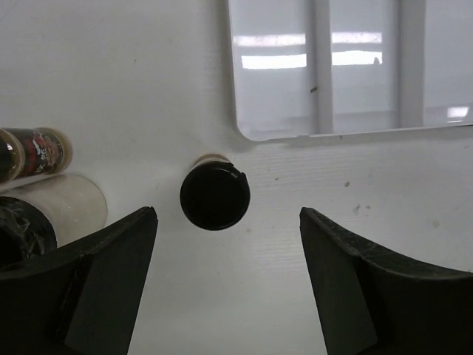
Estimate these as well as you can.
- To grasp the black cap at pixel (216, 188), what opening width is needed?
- 40 mm
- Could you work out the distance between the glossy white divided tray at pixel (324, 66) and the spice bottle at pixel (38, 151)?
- 242 mm
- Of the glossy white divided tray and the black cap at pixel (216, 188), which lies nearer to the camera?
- the black cap
